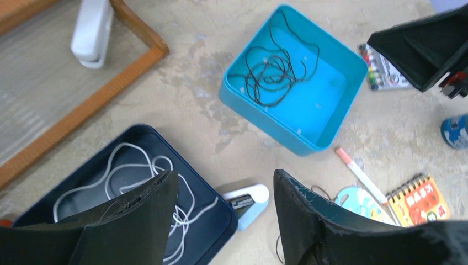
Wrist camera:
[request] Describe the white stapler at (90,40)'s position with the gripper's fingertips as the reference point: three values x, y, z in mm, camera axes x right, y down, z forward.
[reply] (-183, -148, 156)
